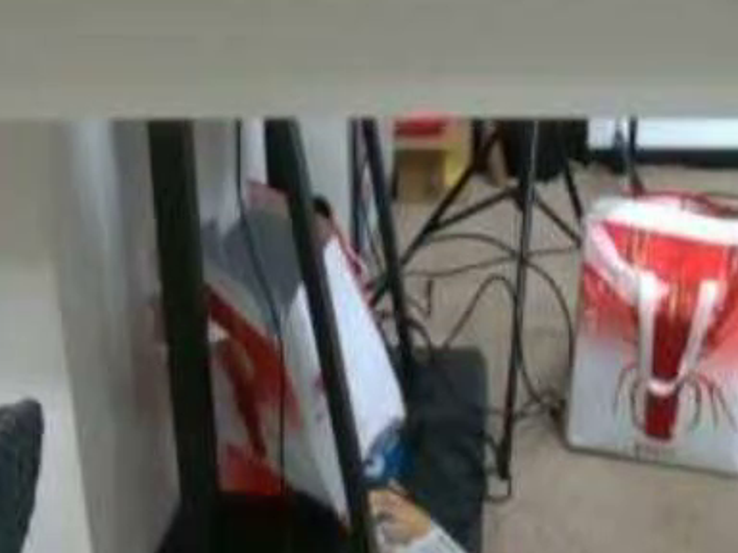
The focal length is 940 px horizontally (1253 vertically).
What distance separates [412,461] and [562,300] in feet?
2.50

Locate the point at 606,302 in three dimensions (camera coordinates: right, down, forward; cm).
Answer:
(36.5, 3.3, 144.5)

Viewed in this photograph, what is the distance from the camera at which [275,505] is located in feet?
4.11

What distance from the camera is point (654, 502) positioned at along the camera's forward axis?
139.3cm

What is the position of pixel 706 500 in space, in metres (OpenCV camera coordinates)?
(0.510, 0.256, 1.401)

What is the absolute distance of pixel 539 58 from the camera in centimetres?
22.2

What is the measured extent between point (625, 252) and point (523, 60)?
1.26 meters

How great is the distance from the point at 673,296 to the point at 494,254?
2.736 feet

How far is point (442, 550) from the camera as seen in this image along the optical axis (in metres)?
1.14

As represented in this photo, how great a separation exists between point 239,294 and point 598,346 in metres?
0.64

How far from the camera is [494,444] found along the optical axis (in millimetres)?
1449

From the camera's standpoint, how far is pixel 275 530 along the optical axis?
1206 millimetres

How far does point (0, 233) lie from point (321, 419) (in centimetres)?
39.6

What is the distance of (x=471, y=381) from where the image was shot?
1.53 metres

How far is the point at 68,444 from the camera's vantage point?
3.129ft

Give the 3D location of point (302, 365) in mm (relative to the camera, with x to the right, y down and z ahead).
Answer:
(-76, 79, 1070)

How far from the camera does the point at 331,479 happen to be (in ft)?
3.74
